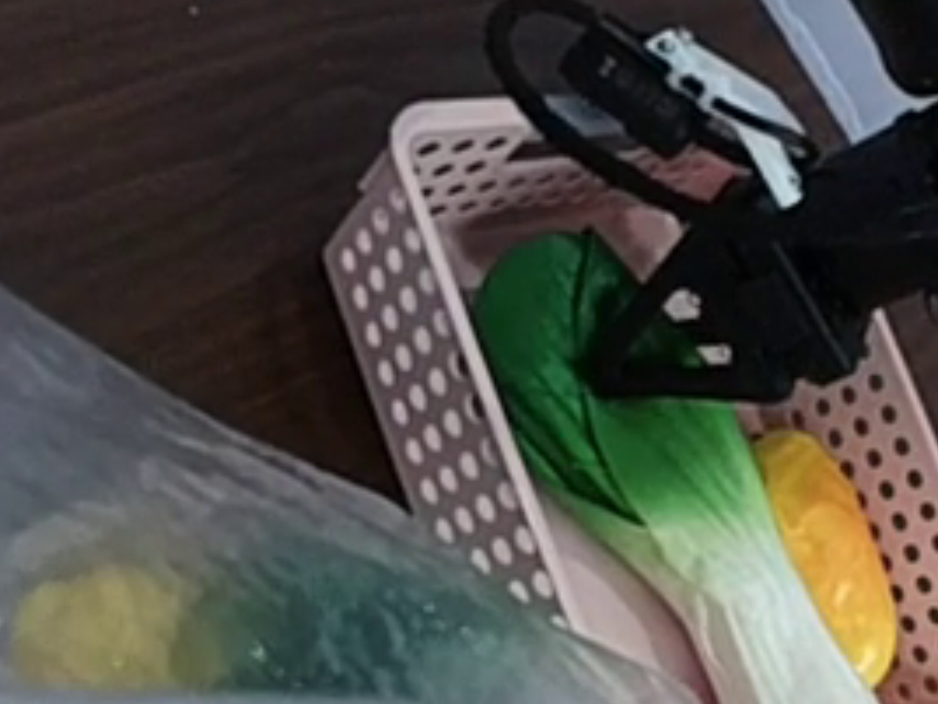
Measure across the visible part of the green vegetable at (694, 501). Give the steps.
Actual size ≈ 6.2 cm
Opposite edges: (621, 556), (750, 460)
Apparent size = √((750 − 621)² + (556 − 460)²) = 161 px
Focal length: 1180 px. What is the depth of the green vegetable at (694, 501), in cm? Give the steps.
Depth = focal length × actual size / apparent size = 1180 × 6.2 / 161 = 45.4 cm
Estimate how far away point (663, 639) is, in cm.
45.8
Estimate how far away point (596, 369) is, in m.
0.424
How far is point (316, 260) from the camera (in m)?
0.434
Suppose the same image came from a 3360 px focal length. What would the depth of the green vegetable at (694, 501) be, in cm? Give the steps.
Depth = focal length × actual size / apparent size = 3360 × 6.2 / 161 = 129.4 cm
